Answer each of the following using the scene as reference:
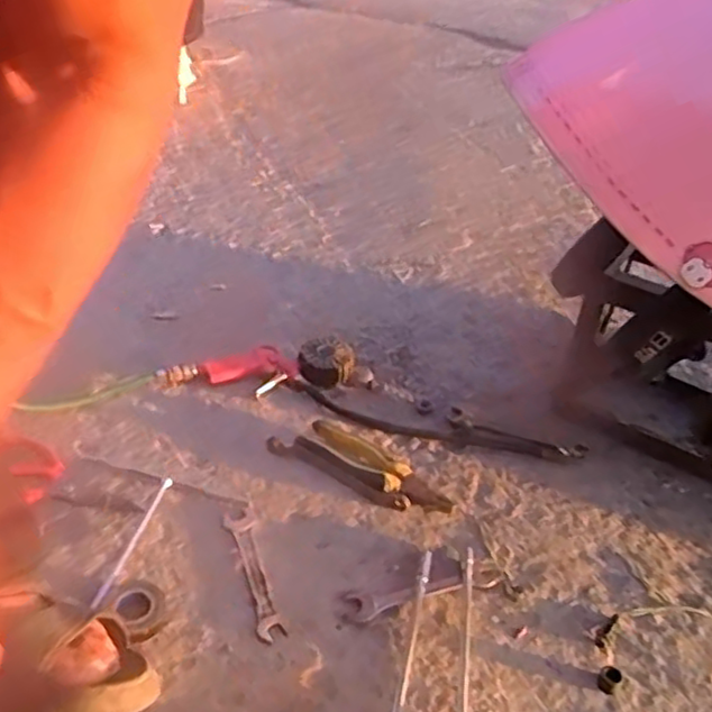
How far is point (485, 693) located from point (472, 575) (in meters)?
0.120

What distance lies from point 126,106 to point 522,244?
1189mm

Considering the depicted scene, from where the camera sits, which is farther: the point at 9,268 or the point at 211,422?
the point at 211,422

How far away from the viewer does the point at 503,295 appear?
124.6cm

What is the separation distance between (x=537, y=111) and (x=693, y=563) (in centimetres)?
51.8

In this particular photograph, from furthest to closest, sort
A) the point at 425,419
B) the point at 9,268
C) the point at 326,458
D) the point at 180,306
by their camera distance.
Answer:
the point at 180,306
the point at 425,419
the point at 326,458
the point at 9,268

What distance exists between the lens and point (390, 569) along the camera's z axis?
2.455 feet

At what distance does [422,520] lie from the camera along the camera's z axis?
810 mm

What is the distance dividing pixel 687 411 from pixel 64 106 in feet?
2.990

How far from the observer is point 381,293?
122.1 cm

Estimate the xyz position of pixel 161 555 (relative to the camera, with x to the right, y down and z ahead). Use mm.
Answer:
(-192, 196, 739)

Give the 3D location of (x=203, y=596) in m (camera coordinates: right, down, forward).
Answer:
(-0.142, 0.226, 0.702)

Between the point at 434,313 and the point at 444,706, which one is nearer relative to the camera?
the point at 444,706

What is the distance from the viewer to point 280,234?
1351 millimetres

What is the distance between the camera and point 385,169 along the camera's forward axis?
1.812 meters

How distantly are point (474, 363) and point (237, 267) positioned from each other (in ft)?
1.449

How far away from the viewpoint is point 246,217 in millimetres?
1397

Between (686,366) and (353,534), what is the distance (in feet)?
2.032

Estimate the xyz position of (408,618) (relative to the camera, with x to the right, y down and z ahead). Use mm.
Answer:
(49, 246, 702)

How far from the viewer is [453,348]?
111.7cm

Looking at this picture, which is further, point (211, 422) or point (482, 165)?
point (482, 165)

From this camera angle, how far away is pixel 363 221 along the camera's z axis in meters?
1.468

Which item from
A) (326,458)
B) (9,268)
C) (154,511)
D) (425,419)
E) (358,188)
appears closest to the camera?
(9,268)
